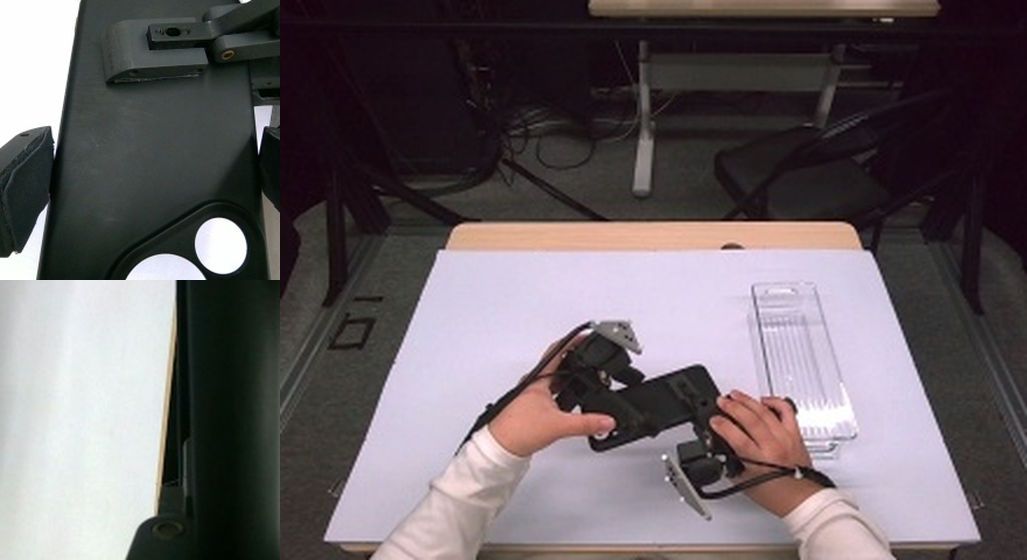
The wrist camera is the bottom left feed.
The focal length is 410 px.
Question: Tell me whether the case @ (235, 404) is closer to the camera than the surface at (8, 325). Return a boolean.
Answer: True

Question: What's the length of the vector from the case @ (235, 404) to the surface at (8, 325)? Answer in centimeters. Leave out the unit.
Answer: 17.4

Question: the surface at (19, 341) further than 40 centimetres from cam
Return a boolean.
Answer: False

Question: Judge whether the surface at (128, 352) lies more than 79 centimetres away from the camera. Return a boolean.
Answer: False

